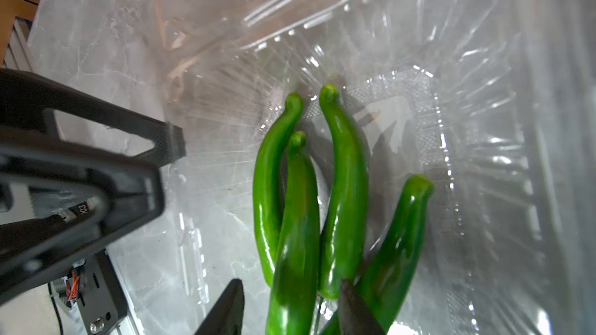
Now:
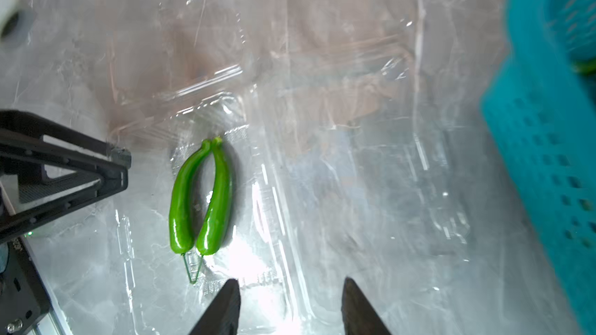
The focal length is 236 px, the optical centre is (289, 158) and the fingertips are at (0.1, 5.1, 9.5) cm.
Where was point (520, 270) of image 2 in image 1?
out of view
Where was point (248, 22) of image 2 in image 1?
out of view
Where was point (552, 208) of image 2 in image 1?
out of view
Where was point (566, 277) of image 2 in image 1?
out of view
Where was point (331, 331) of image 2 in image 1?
out of view
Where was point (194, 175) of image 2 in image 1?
[283, 158]
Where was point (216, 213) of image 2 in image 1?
[346, 227]
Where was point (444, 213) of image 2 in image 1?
out of view
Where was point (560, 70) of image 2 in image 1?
out of view
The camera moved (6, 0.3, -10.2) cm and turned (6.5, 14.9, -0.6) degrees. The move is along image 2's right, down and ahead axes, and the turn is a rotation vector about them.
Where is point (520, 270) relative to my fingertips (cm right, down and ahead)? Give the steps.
Match in image 1: out of view, so can't triangulate
Depth by eye ≈ 17.7 cm
Right of the camera ≈ 17.4 cm
Down from the camera ≈ 7.9 cm
Offset = (right, down, depth) - fingertips = (17.4, 7.9, 17.7) - (0.1, 5.1, 9.5) = (17.3, 2.8, 8.2) cm
If I closed now, would that point be between the fingertips? no
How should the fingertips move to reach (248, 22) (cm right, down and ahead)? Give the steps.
Match in image 1: out of view, so can't triangulate
Depth by eye ≈ 24.1 cm
Right of the camera ≈ -4.2 cm
Down from the camera ≈ -12.9 cm
Offset = (right, down, depth) - fingertips = (-4.2, -12.9, 24.1) - (0.1, 5.1, 9.5) = (-4.3, -18.0, 14.6) cm
If I closed now, would that point be between the fingertips? no
